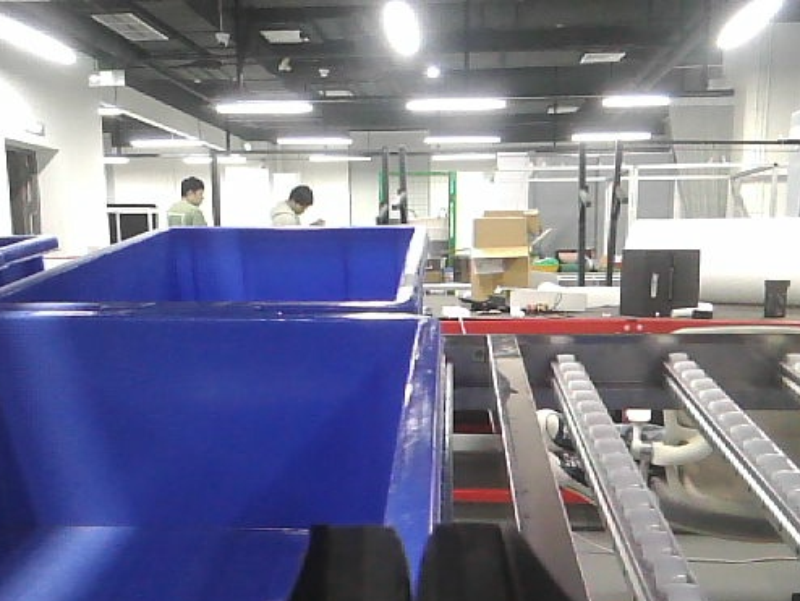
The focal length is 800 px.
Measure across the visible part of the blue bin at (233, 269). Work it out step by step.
Physical span ≈ 33.2 cm
Endpoints: (55, 269), (421, 269)
Span in the image = 421 - 55 = 366 px
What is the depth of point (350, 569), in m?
0.106
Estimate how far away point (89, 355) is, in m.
0.595
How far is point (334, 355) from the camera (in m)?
0.592
